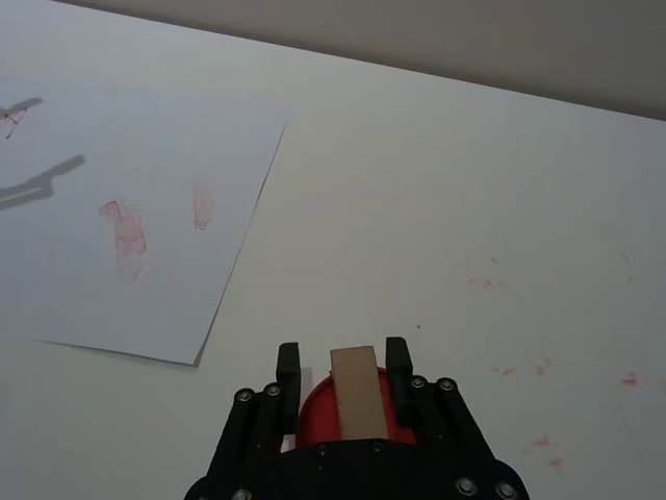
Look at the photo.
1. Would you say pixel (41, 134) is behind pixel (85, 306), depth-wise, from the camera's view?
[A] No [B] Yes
[B] Yes
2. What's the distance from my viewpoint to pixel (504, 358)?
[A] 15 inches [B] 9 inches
[B] 9 inches
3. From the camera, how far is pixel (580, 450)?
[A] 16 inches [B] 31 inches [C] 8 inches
[C] 8 inches
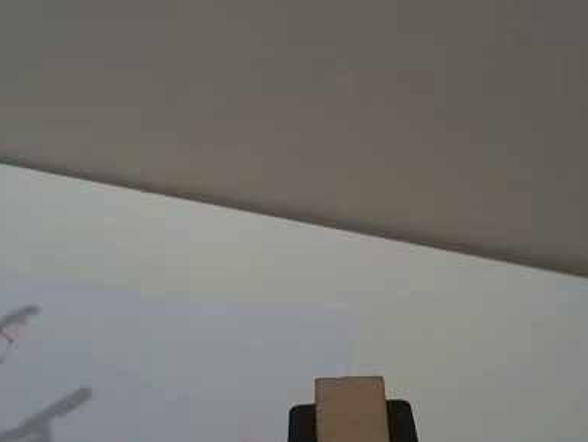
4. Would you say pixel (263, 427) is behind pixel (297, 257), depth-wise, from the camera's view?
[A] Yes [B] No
[B] No
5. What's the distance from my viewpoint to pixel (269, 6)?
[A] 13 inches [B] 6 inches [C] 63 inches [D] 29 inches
[A] 13 inches
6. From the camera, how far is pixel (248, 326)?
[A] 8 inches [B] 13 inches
[B] 13 inches
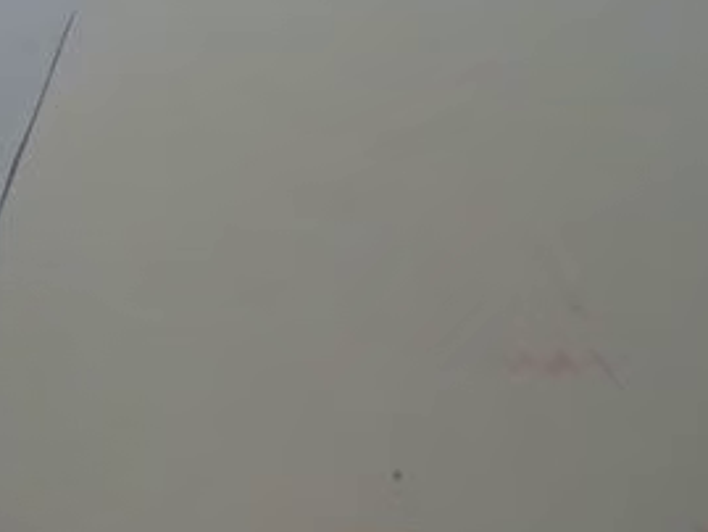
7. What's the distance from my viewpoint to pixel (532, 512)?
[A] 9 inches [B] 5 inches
[A] 9 inches
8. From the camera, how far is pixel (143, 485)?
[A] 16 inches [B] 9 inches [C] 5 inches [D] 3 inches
[B] 9 inches
